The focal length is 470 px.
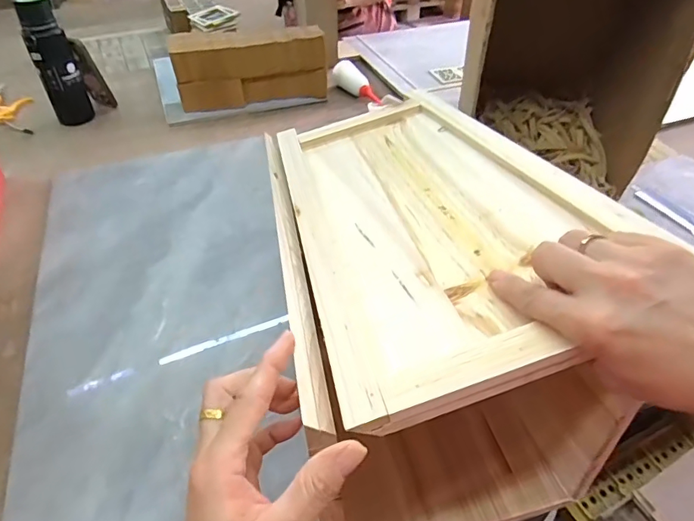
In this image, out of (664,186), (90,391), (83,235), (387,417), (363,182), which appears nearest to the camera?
(387,417)

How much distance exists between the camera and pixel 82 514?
0.473 m

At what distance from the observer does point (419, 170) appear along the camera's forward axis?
488 millimetres

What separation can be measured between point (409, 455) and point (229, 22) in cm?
108.5

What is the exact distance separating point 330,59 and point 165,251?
77.0cm

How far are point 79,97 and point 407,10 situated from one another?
6.403 feet

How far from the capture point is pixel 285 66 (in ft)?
3.593

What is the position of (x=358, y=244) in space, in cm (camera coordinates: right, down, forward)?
(1.0, -1.4, 40.9)

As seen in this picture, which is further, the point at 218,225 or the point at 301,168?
the point at 218,225

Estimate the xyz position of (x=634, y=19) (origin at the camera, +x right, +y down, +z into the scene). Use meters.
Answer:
(0.439, -0.368, 0.722)

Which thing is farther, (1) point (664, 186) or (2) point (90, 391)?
(1) point (664, 186)

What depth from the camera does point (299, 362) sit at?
30.8 cm

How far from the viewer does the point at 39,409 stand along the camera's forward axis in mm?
545

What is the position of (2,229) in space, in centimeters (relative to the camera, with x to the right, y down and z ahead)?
(-59.1, -5.4, 81.2)

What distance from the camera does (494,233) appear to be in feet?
1.259

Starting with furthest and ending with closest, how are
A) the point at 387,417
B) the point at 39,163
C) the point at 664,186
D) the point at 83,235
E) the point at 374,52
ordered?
the point at 374,52
the point at 39,163
the point at 664,186
the point at 83,235
the point at 387,417

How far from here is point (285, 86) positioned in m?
1.129

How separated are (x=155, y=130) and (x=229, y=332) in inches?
25.06

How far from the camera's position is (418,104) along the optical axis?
0.599m

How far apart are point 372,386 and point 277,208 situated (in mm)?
240

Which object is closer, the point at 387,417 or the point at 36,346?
the point at 387,417

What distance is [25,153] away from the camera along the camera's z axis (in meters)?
1.003

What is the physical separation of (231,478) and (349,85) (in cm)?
109.0
